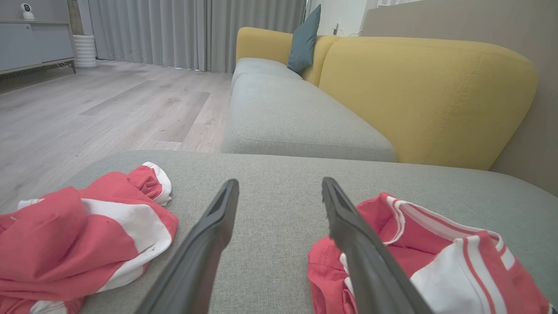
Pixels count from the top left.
<question>The teal cushion @ <302, 41> further away than the sofa @ <427, 100>? (Y/N)</question>
<answer>Y.</answer>
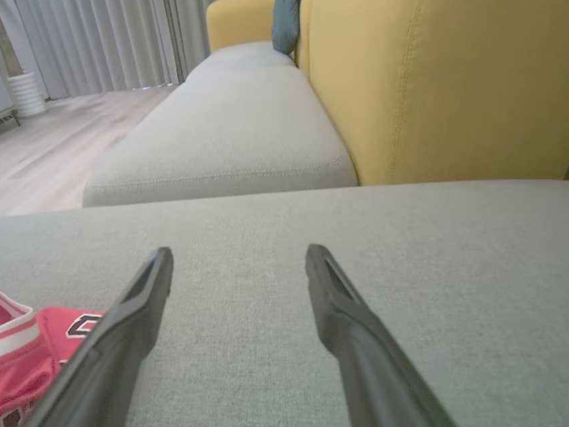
<question>Point <256, 25> further away than point <301, 0>? (Y/N)</question>
<answer>Y.</answer>
